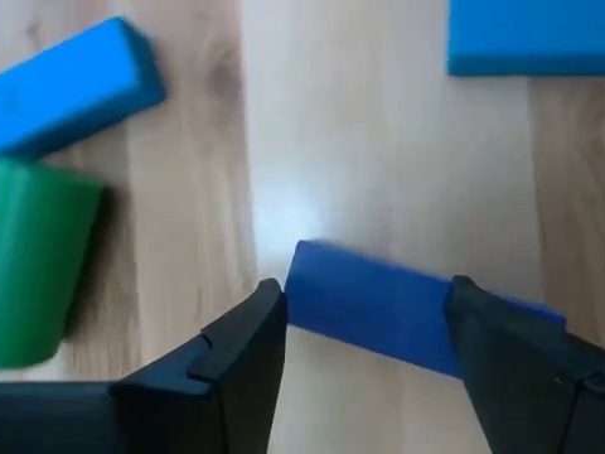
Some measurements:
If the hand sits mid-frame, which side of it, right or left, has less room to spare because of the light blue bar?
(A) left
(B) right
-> A
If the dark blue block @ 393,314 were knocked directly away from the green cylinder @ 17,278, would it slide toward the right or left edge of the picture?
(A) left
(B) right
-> B
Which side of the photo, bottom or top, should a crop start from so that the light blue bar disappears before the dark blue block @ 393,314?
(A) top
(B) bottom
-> A
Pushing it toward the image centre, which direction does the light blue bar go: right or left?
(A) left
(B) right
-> B
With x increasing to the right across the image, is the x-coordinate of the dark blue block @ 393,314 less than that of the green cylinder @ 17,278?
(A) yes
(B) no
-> B
